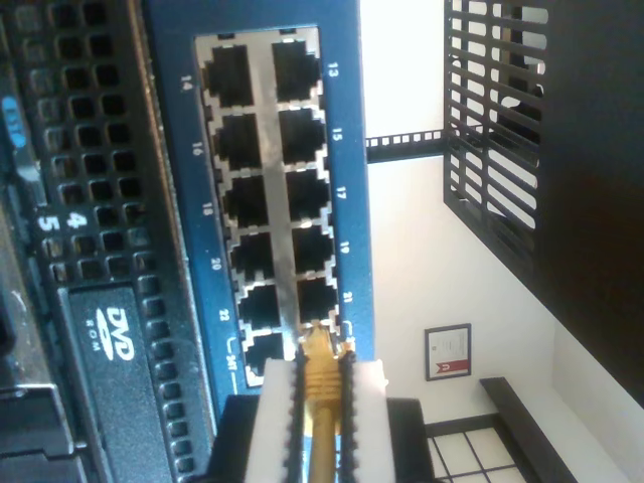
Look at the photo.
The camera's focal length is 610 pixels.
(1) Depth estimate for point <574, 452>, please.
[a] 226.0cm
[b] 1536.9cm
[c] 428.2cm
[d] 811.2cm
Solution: [c] 428.2cm
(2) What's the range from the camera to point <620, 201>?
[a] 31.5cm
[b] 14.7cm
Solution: [a] 31.5cm
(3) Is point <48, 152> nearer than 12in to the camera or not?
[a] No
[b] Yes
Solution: [b] Yes
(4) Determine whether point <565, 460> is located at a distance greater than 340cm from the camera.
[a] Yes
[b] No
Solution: [a] Yes
